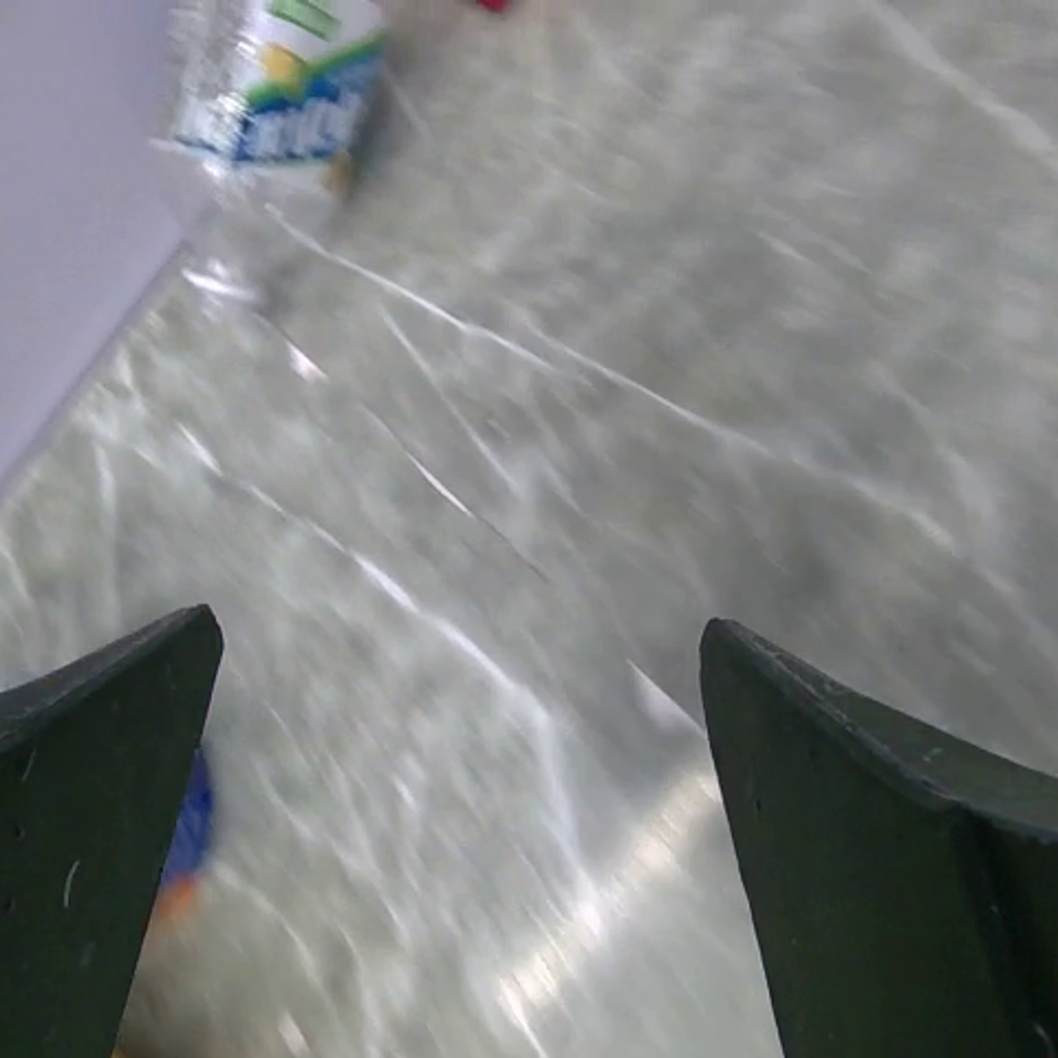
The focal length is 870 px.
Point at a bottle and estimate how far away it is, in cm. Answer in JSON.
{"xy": [276, 87], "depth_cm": 29.8}
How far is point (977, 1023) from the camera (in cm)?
6.9
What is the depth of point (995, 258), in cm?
26.3
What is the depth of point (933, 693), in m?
0.249
